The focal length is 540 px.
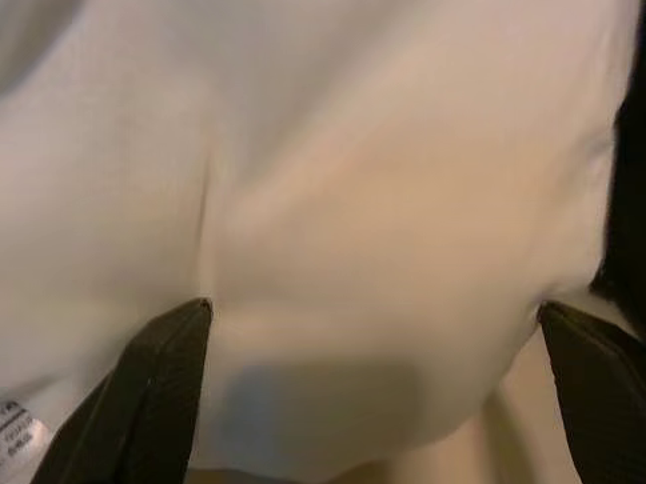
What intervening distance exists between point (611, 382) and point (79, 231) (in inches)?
3.57

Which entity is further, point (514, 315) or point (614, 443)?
point (514, 315)

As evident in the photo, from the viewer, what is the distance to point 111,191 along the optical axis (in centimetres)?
9.5

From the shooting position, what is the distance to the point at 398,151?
0.10 m

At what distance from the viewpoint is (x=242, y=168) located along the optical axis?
100 mm

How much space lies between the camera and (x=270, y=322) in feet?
0.35

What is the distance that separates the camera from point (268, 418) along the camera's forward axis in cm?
11.3

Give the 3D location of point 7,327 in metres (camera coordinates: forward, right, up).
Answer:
(0.097, -0.056, -0.015)

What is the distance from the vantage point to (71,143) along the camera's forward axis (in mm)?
90

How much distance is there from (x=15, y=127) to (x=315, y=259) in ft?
0.18

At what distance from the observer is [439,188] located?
0.334 ft

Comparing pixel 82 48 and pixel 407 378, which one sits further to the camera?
pixel 407 378

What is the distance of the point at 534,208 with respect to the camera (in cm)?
10.5

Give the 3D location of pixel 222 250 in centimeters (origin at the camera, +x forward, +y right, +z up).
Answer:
(10.2, -1.9, -0.2)

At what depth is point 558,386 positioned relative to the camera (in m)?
0.10

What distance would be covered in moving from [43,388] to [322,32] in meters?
0.09

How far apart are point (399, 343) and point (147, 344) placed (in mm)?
50

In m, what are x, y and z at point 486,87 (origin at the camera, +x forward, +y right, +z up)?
(0.100, 0.030, 0.028)

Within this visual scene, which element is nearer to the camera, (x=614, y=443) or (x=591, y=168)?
(x=614, y=443)

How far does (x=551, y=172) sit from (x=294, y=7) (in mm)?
57
